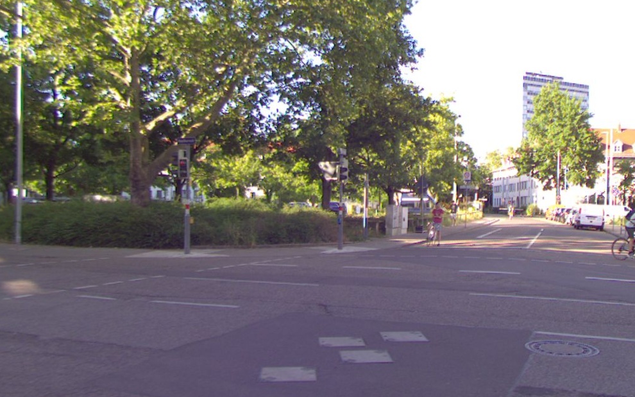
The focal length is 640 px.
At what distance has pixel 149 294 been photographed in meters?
10.6

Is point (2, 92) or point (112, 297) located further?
point (2, 92)

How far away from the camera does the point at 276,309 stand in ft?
28.9

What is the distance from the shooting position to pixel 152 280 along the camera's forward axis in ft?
40.8

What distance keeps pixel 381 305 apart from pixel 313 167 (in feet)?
78.8

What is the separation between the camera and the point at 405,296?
10061 millimetres

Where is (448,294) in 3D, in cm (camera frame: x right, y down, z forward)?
(217, 152, 1031)

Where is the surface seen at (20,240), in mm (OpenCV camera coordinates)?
(-10359, 1428, 23499)

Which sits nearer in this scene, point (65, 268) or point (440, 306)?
point (440, 306)

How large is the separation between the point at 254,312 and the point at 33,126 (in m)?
29.0

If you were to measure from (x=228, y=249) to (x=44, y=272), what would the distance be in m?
7.65

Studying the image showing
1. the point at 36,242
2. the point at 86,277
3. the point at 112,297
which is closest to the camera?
the point at 112,297

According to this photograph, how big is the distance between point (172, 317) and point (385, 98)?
70.7 ft

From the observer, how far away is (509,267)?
1487cm

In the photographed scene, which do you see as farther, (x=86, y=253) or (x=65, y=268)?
(x=86, y=253)

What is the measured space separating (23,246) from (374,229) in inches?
599

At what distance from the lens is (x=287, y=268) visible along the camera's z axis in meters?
14.9

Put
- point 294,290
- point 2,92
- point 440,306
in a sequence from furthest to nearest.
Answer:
point 2,92 → point 294,290 → point 440,306

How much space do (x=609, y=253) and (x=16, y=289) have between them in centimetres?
1769

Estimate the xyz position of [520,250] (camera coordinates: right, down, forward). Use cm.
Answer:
(679, 166, 2068)

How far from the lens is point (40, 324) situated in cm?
781

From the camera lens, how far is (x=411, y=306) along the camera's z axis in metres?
9.02

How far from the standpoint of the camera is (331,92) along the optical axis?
24462mm
